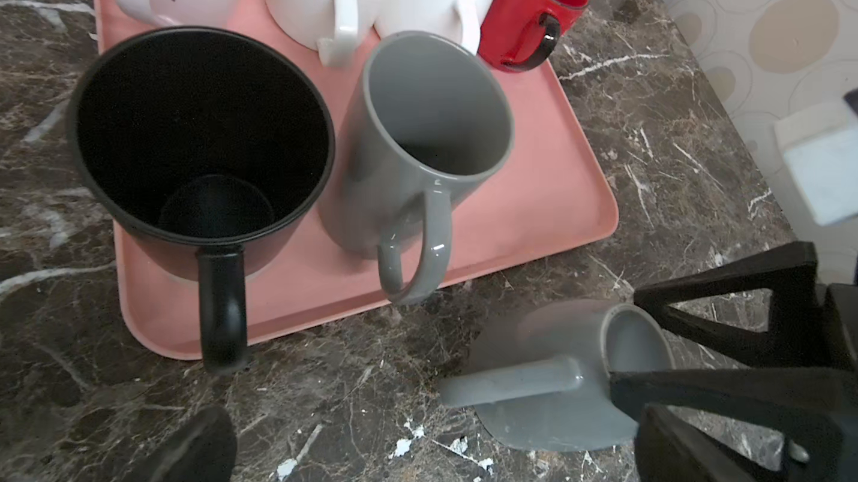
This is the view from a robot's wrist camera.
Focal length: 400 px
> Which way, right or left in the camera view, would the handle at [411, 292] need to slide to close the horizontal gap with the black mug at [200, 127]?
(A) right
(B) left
(B)
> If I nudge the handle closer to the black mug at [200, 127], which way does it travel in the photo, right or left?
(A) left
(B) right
(A)
